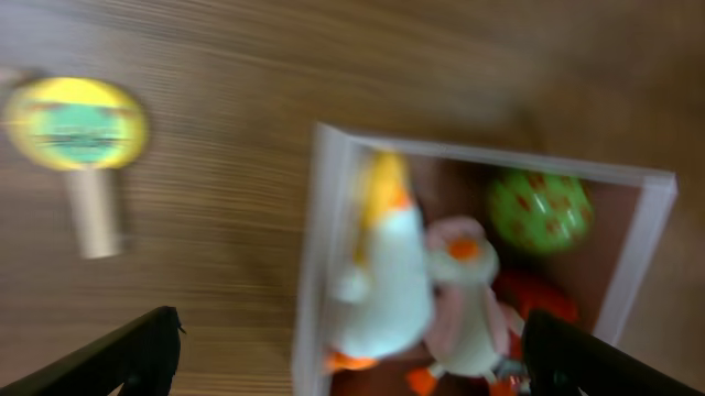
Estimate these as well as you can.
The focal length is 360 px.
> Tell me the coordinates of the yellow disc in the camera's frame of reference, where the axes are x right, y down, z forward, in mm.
[-145, -38, 186]
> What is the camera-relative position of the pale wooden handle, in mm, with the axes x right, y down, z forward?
[-146, -9, 195]
